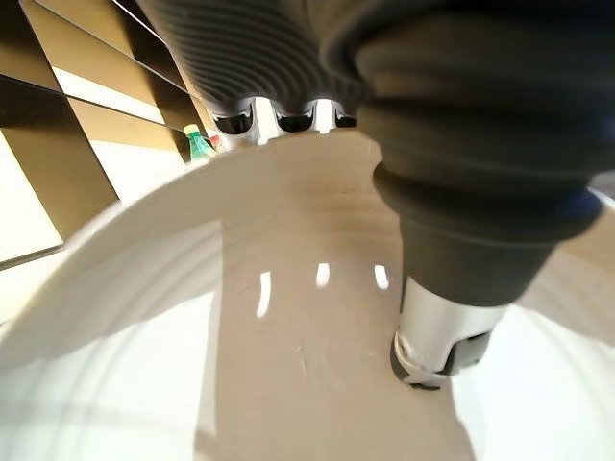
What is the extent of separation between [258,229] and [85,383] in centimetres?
7.7

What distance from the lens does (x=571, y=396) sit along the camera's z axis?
10.1 cm

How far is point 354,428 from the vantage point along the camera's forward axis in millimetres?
104

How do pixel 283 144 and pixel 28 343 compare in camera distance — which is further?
pixel 283 144

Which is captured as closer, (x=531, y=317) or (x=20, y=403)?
(x=20, y=403)

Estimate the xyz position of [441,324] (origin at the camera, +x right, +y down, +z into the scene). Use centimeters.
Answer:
(3.5, 2.1, 8.2)

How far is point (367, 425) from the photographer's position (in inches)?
4.13

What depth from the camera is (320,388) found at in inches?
4.32

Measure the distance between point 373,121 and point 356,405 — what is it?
0.094 metres

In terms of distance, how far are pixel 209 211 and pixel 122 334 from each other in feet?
0.173

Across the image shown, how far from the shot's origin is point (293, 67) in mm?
80

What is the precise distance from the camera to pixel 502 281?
6.9 cm

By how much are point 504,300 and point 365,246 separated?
66 mm

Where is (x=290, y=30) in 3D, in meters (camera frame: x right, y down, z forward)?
(-0.005, -0.050, 0.069)

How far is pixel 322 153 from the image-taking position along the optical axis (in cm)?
11.8

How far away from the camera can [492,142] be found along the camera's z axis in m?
0.051

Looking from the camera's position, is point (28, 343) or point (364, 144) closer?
point (28, 343)

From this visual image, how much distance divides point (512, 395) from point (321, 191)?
4.06 inches

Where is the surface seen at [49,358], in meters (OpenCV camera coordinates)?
(-0.076, 0.032, 0.087)

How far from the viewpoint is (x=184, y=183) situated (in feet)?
0.364

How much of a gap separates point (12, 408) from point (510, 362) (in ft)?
0.498
